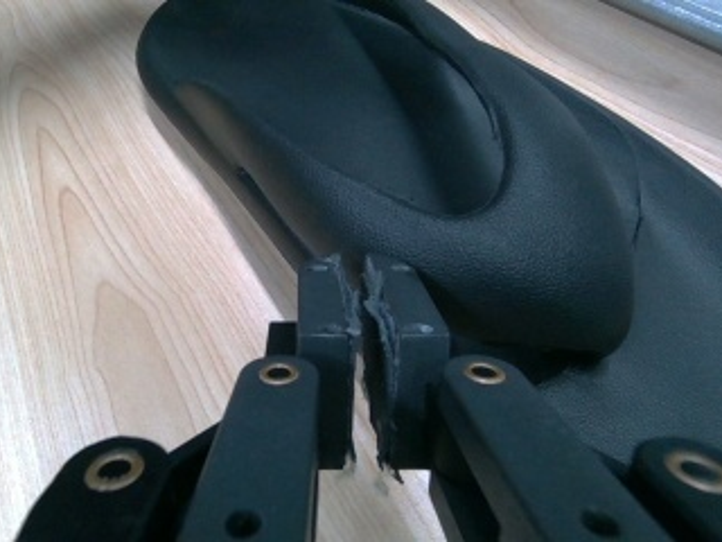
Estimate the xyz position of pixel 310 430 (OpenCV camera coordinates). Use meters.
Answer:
(-0.006, 0.020, 0.060)

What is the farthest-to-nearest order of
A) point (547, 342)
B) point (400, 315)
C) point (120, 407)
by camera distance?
point (120, 407)
point (547, 342)
point (400, 315)

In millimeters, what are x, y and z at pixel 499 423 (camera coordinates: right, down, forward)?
(17, 19, 64)

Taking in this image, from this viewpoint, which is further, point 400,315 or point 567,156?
point 567,156

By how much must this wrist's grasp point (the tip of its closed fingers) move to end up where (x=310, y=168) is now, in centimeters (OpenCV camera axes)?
(-1.2, -3.5, 2.1)

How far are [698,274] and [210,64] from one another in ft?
0.653

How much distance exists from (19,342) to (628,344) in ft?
0.654

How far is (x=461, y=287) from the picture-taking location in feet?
0.363

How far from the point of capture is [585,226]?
0.122 m

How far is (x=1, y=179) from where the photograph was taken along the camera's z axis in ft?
0.691

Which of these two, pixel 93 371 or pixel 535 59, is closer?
pixel 93 371

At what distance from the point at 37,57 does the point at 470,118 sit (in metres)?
0.249

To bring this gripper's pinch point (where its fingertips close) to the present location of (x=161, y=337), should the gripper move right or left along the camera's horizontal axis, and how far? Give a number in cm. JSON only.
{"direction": "left", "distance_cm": 6.6}

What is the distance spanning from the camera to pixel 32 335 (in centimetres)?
16.7

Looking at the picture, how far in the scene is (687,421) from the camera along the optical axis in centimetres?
11.7

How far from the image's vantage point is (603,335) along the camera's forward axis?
0.128 meters

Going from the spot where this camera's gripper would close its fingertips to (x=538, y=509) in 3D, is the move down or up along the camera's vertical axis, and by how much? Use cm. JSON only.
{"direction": "down", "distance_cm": 1.8}

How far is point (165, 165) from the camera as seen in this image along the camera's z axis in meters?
0.204

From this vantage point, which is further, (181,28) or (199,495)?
(181,28)

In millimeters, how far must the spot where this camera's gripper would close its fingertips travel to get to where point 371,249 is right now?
12

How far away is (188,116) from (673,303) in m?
0.189

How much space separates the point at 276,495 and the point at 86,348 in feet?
0.464

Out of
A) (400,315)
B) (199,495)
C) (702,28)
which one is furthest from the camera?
(702,28)

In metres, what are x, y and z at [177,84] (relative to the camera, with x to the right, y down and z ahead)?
(-0.081, -0.082, 0.209)

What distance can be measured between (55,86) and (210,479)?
0.879 ft

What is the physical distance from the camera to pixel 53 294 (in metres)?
0.175

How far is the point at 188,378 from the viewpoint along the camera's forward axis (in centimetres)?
15.3
